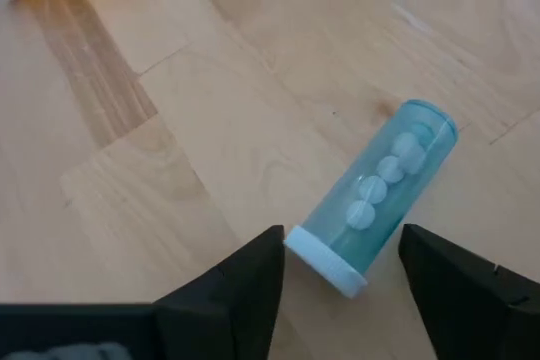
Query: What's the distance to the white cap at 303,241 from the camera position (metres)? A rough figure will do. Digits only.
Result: 0.09
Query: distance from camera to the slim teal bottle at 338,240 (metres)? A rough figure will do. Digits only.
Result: 0.09
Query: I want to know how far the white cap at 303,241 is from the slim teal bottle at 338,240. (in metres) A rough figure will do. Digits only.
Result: 0.01
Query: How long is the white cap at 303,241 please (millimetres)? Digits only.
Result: 24
